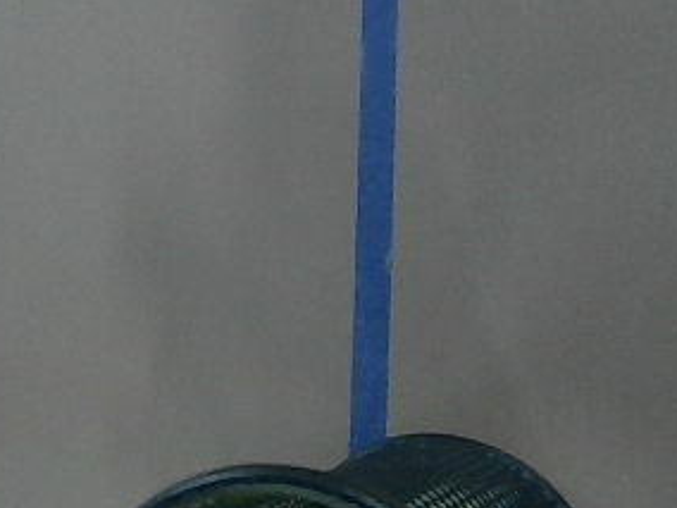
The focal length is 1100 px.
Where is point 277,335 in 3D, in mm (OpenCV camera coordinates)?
(-16, 22, 295)

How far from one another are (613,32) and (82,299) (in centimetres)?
16.5

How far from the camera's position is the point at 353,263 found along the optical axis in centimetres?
28.8

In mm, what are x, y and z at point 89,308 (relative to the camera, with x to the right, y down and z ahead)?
(-72, 16, 317)

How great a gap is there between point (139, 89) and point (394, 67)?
0.077 m

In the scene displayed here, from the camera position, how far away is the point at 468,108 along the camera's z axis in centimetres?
27.8

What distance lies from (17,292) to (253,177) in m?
0.084

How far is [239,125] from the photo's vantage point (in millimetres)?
302

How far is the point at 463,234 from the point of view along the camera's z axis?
0.909 ft

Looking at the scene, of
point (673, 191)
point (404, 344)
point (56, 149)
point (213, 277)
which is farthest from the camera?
point (56, 149)

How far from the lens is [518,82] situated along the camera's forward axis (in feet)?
0.898

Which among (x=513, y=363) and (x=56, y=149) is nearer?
(x=513, y=363)

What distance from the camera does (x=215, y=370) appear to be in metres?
0.301

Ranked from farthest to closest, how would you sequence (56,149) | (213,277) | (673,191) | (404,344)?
(56,149) → (213,277) → (404,344) → (673,191)

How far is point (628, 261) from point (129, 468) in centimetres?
14.8

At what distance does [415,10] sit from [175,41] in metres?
0.072

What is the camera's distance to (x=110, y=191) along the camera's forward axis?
317 millimetres

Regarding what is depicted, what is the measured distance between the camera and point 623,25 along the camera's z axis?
26.5 centimetres

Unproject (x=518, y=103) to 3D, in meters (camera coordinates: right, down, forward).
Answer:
(0.045, -0.037, 0.273)

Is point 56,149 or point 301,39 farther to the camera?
point 56,149

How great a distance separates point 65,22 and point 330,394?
0.138m

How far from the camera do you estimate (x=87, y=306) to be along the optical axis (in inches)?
12.50

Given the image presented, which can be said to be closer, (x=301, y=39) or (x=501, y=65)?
(x=501, y=65)
